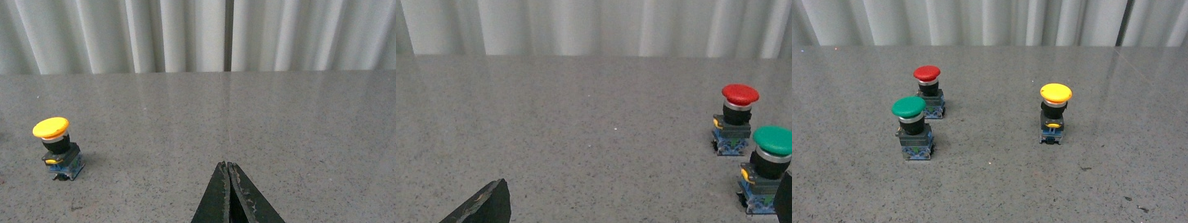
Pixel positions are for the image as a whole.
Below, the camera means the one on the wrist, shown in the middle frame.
| fingertip advance needed to reach the green button at (770,166) | 138 mm |
| the green button at (770,166) left or right of hand | right |
